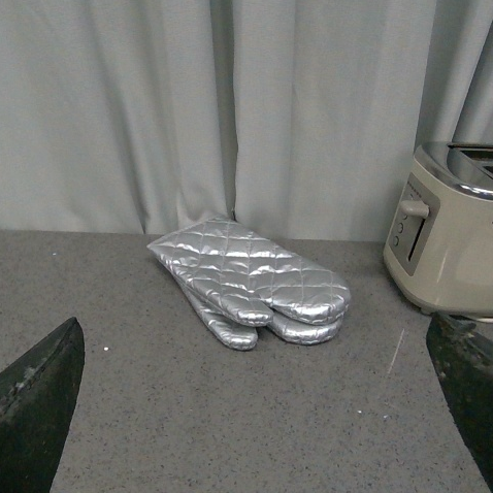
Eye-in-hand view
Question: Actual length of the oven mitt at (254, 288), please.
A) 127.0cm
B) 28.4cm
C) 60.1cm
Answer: B

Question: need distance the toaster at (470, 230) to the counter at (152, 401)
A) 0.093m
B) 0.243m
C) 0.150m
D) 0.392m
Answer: D

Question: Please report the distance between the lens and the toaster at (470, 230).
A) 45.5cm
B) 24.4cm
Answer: A

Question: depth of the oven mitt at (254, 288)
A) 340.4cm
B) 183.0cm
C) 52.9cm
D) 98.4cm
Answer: C

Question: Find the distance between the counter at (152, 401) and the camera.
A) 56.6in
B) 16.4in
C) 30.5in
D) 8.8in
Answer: B

